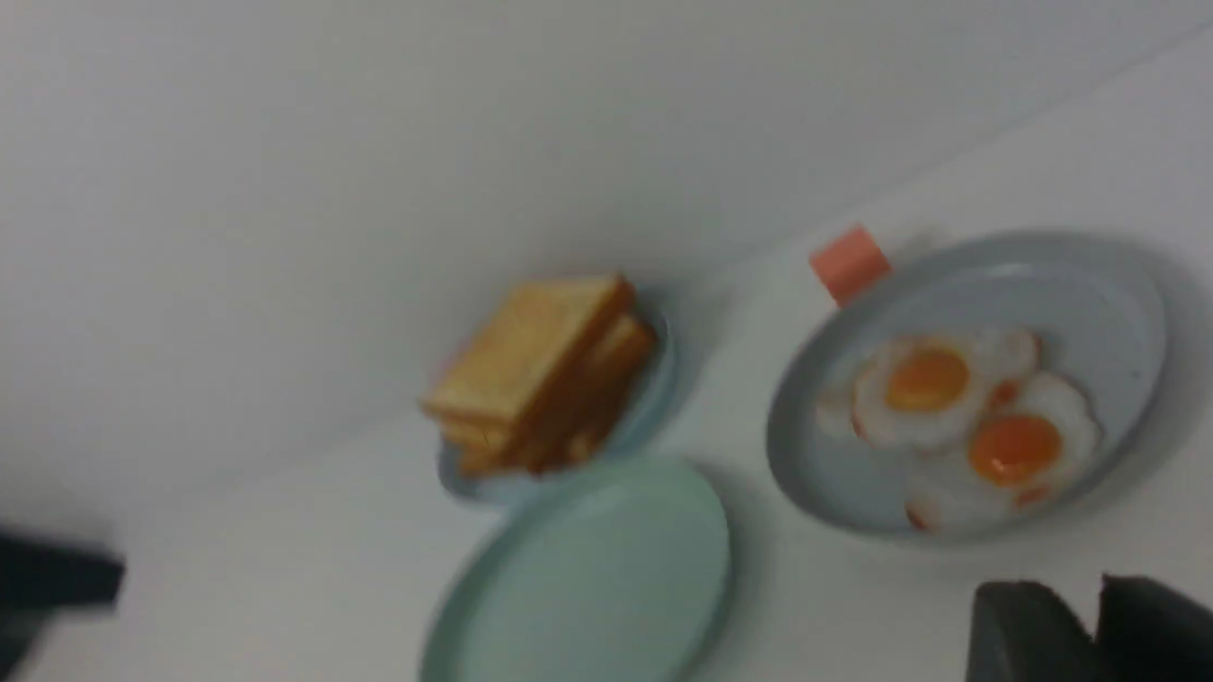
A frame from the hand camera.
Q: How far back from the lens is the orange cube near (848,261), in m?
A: 0.534 meters
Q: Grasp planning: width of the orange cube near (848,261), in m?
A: 0.034 meters
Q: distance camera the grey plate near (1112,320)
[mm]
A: 445 millimeters
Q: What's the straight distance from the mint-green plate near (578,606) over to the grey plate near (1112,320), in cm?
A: 29.3 centimeters
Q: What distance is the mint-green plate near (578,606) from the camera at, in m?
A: 0.523 meters
